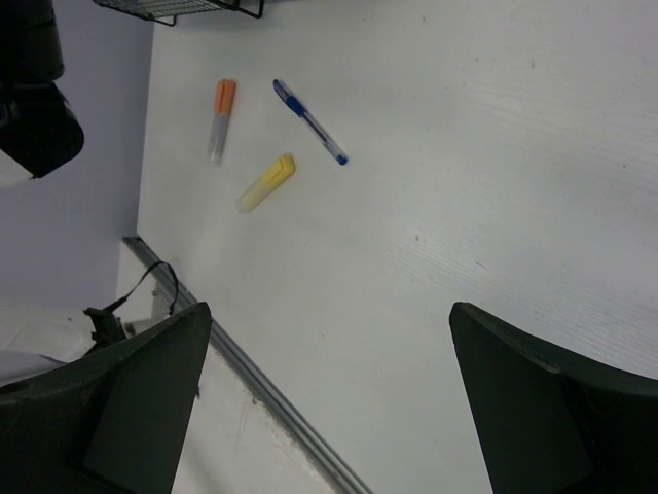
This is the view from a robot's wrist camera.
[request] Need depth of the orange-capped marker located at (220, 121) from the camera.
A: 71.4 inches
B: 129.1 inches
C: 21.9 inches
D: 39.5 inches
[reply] C
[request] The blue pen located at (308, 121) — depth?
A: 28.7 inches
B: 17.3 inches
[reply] B
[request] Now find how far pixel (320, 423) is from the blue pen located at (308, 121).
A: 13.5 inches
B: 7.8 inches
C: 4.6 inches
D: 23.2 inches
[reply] A
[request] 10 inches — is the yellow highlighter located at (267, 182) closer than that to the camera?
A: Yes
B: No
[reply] B
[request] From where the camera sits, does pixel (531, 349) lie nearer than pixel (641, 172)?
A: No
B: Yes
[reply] B
